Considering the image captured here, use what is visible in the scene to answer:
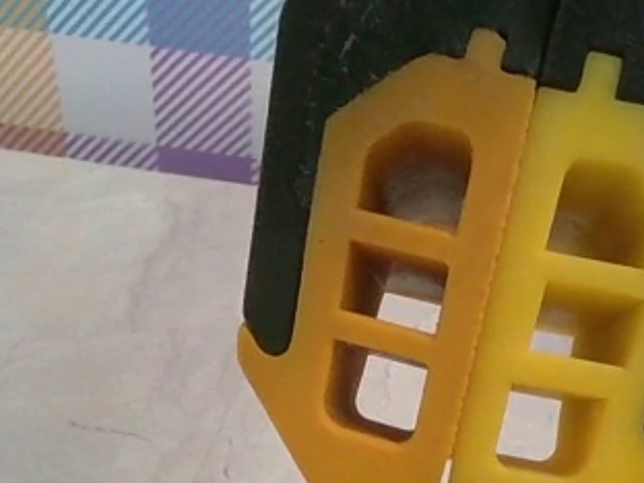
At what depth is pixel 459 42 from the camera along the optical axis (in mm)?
78

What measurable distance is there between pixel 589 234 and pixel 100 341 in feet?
1.40

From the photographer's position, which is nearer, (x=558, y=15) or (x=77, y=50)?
(x=558, y=15)

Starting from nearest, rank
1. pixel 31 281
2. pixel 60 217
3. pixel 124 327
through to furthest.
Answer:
pixel 124 327, pixel 31 281, pixel 60 217

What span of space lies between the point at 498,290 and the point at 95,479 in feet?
1.13

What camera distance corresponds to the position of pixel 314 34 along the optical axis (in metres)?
0.08

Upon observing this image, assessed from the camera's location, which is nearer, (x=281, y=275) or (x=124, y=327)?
(x=281, y=275)

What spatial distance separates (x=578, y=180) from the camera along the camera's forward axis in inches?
3.14

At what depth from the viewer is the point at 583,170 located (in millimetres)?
78

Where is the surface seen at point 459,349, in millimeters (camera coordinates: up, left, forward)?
(-11, -14, 81)

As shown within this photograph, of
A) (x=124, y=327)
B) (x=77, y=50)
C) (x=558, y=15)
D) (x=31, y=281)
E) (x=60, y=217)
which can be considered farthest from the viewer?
(x=77, y=50)

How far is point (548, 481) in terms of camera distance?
0.08 metres

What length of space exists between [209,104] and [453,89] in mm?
674

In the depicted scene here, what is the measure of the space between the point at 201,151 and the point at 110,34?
4.74 inches

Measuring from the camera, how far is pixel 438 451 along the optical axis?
84 millimetres

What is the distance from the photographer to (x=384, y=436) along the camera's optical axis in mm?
87

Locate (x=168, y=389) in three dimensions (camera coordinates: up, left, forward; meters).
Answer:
(-0.080, 0.082, 0.444)

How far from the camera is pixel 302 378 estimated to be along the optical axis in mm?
86

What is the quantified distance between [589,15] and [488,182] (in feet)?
0.06

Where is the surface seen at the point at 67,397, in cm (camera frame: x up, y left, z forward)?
(-8.2, 13.2, 43.5)

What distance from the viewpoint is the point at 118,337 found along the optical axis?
0.48 meters

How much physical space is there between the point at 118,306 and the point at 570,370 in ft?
1.50

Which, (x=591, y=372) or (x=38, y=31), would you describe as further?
(x=38, y=31)
